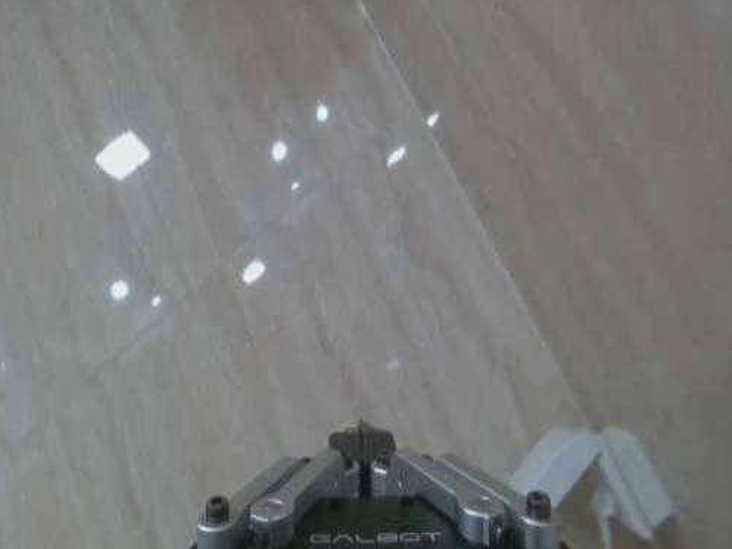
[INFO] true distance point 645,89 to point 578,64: 7 cm.
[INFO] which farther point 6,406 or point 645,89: Point 6,406.
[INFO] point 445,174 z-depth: 84 cm.
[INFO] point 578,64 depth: 37 cm.
